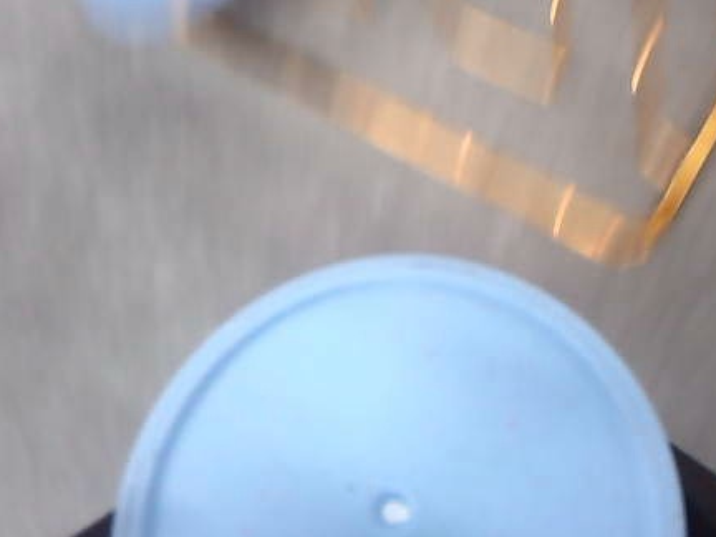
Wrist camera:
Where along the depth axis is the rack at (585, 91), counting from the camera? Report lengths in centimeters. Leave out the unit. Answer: 27.7
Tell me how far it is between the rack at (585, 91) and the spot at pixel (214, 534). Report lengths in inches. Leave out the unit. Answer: 9.5
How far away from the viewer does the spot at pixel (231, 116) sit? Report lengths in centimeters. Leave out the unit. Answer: 31.6
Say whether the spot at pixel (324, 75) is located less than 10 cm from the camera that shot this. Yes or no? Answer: no
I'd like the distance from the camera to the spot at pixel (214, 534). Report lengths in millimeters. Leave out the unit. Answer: 80
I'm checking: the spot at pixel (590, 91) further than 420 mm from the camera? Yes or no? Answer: no
